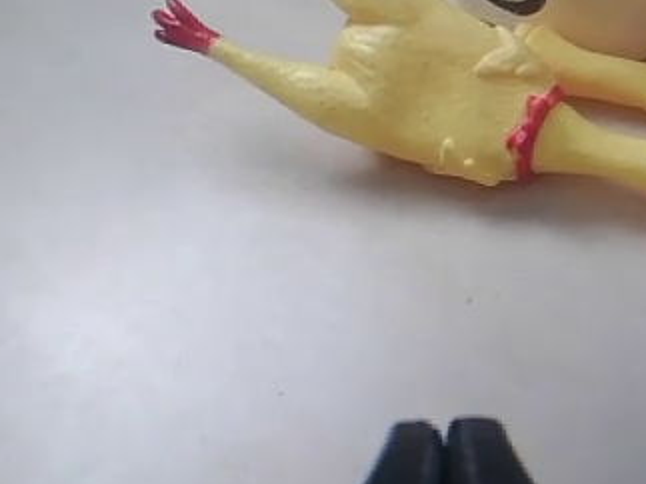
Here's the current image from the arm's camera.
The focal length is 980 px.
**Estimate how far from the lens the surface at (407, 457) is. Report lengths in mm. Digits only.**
105

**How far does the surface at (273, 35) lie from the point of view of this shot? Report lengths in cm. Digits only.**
64.1

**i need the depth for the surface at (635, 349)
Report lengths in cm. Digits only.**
43.6

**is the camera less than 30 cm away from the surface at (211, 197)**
Nope.

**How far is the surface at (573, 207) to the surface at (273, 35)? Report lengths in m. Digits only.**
0.244

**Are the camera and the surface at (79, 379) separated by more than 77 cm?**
Nope.

